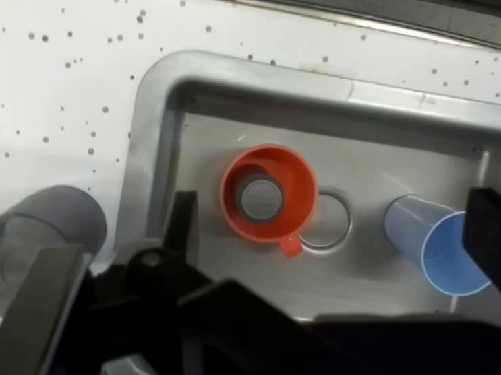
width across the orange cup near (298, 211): 59 millimeters
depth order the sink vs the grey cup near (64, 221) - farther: the sink
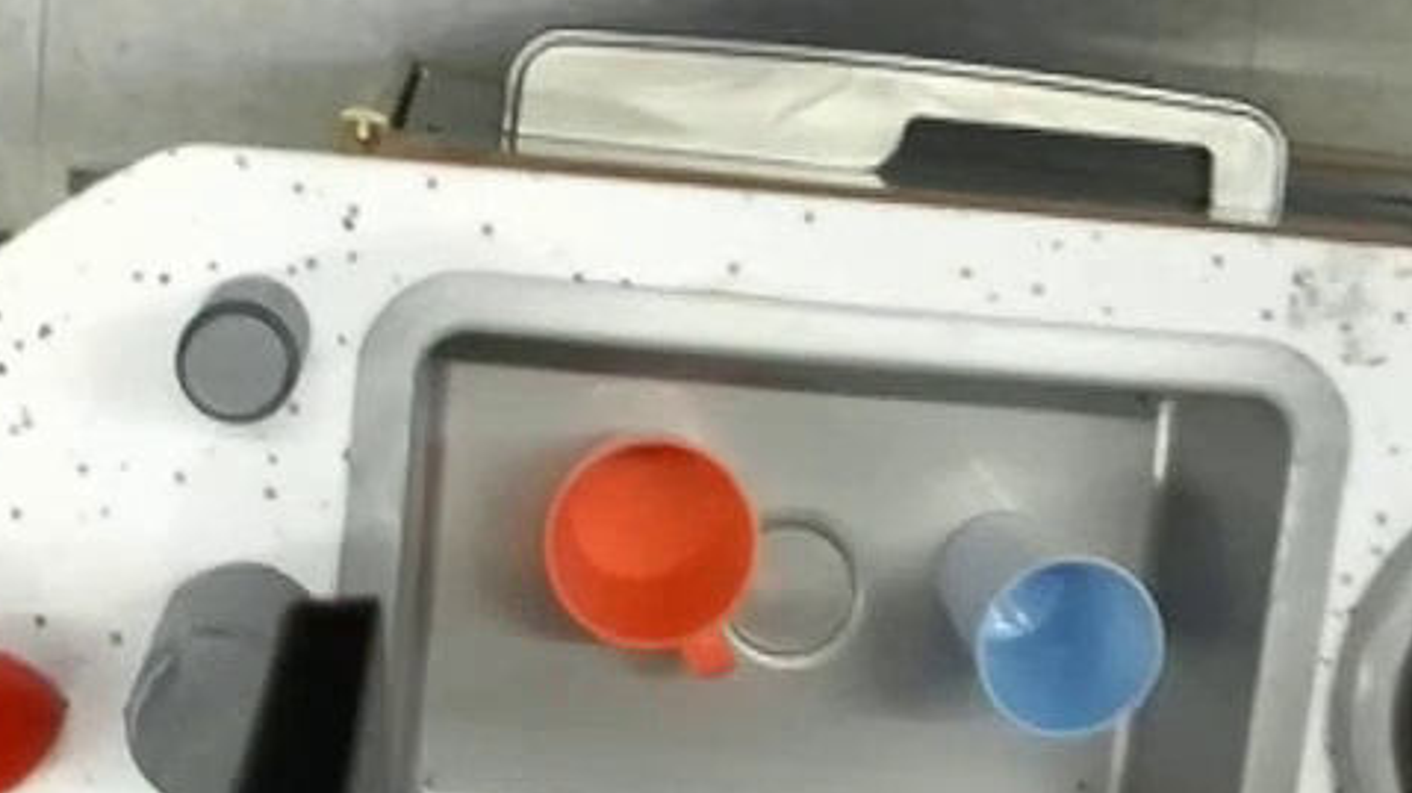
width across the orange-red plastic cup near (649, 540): 58 millimeters
